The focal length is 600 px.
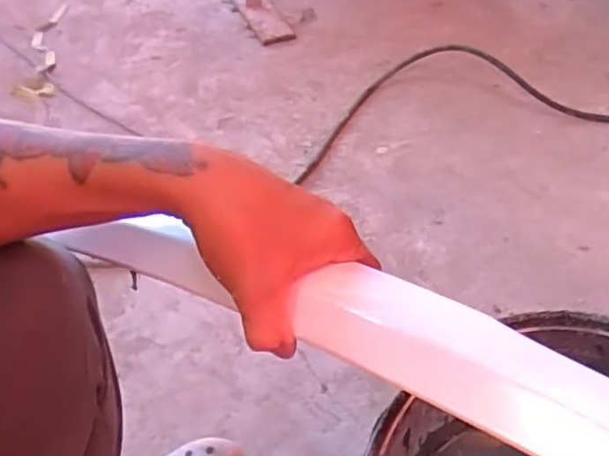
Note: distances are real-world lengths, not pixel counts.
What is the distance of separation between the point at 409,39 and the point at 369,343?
1105 millimetres

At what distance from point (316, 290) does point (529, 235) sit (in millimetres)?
655

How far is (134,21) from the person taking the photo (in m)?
1.385

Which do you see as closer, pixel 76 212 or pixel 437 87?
pixel 76 212

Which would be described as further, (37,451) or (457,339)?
(37,451)

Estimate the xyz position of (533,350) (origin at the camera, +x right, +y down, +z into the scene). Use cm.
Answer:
(12.3, 6.6, 30.9)

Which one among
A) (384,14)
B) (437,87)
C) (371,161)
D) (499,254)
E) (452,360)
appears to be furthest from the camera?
(384,14)

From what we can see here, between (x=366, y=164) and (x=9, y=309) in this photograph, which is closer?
(x=9, y=309)

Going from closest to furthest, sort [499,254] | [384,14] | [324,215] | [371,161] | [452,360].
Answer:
[452,360]
[324,215]
[499,254]
[371,161]
[384,14]

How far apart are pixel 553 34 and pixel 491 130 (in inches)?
15.70

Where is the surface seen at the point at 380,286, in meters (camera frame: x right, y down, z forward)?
(0.046, 0.034, 0.348)

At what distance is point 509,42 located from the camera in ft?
4.132

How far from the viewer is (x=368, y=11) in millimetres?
1314

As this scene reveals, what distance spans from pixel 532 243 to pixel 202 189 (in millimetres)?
709

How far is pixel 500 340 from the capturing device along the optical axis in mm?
313

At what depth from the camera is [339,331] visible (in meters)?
0.340

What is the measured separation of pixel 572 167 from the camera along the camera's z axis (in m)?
0.981

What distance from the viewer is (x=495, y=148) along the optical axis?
39.80 inches

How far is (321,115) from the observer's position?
3.708ft

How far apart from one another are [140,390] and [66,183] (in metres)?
0.531

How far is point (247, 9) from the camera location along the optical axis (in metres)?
1.350

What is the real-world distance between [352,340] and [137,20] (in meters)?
1.233

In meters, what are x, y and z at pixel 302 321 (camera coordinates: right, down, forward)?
(0.001, 0.052, 0.346)
